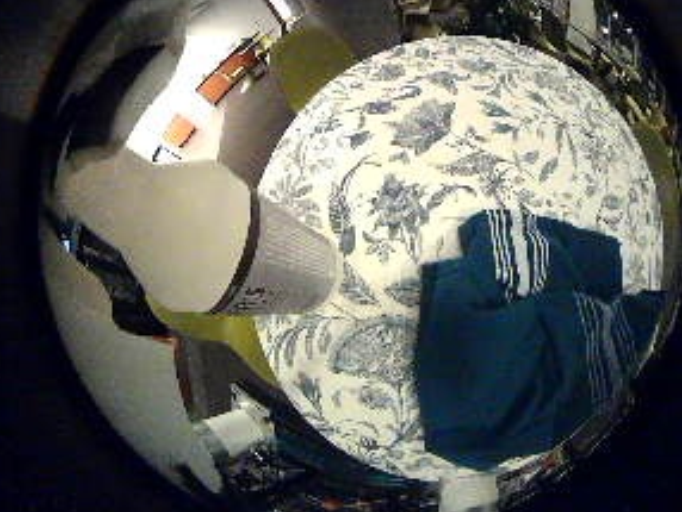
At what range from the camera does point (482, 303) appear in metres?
0.119

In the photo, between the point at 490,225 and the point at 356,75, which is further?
the point at 356,75

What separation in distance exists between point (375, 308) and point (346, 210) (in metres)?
0.122

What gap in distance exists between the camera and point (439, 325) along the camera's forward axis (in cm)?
13.8

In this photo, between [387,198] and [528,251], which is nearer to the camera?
[528,251]

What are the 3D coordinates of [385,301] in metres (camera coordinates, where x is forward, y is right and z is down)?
(0.190, 0.046, 0.050)

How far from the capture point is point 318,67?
24.88 inches

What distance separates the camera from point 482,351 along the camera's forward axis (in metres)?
0.113

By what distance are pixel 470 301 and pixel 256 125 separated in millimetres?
2830

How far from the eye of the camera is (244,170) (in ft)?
5.838

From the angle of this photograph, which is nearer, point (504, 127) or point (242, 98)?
point (504, 127)

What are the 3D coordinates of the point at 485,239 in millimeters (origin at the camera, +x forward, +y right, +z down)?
(129, 128, -9)

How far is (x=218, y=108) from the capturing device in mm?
3105

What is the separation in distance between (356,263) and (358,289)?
0.030 metres

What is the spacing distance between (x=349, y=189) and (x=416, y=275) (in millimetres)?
137

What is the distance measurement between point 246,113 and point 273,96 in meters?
0.571

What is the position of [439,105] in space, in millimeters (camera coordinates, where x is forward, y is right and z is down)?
(183, 146, -222)

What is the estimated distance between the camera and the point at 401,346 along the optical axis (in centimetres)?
17.7

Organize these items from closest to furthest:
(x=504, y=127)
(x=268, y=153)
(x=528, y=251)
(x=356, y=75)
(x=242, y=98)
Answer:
(x=528, y=251) < (x=504, y=127) < (x=356, y=75) < (x=268, y=153) < (x=242, y=98)

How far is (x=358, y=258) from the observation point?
0.685ft

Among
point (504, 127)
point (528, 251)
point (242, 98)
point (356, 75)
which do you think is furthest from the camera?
point (242, 98)

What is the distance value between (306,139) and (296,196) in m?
0.118

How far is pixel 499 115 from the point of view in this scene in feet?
0.464
